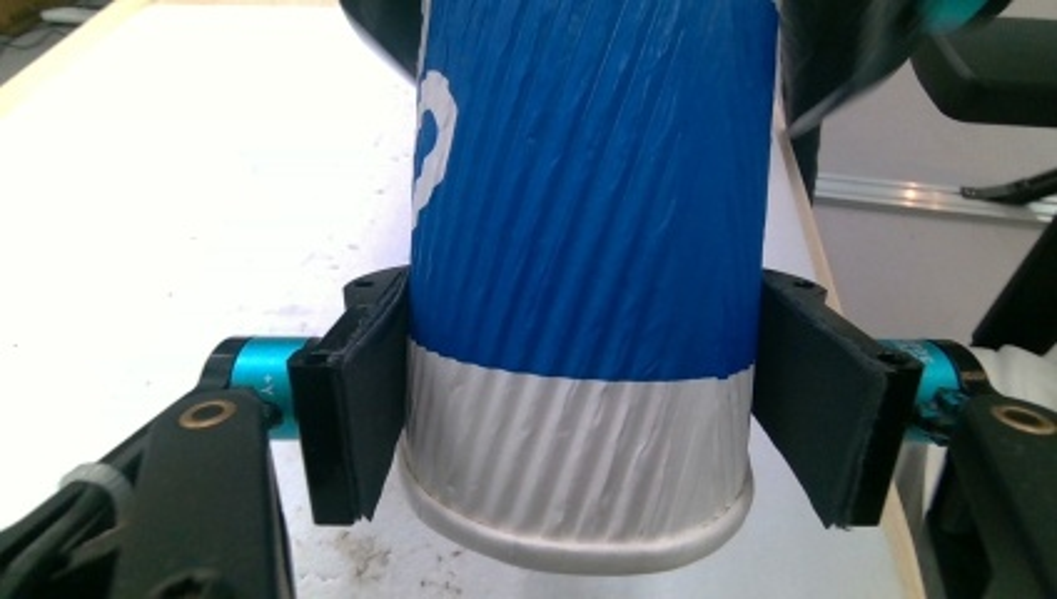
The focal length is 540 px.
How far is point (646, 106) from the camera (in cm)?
7.0
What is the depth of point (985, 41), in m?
0.264
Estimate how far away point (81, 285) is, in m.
0.265
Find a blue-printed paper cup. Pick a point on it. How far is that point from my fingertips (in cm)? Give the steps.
Where the fingertips would meet: at (575, 334), depth ~ 11.4 cm
Blue-printed paper cup: at (592, 155), depth ~ 7.2 cm
Forward = object depth - fingertip depth = 7.2 - 11.4 = -4.2 cm
Right of the fingertips ~ -0.1 cm
Down from the fingertips ~ -2.6 cm
Straight-line distance = sqrt(forward**2 + right**2 + down**2) = sqrt((-4.2)**2 + (-0.1)**2 + (-2.6)**2) = 4.9 cm
